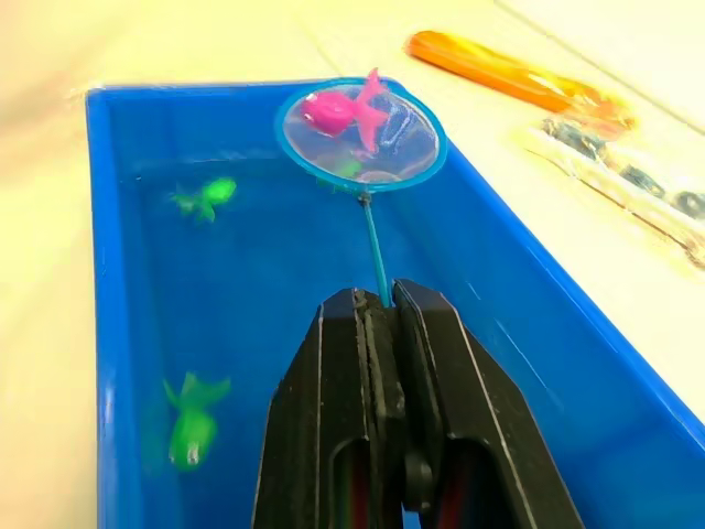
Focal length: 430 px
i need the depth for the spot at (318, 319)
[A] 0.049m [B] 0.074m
[B]
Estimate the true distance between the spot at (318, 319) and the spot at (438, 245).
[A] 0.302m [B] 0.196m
[B]
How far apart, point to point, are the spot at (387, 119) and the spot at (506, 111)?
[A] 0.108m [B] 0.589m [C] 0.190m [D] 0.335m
[D]
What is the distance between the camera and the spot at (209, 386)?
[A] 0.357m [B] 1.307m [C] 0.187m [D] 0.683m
[C]
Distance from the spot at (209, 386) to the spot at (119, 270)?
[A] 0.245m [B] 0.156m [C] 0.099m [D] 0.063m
[D]
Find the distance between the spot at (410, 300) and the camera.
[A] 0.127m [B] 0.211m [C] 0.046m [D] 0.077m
[D]
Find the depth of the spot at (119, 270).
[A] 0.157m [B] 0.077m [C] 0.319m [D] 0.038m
[A]
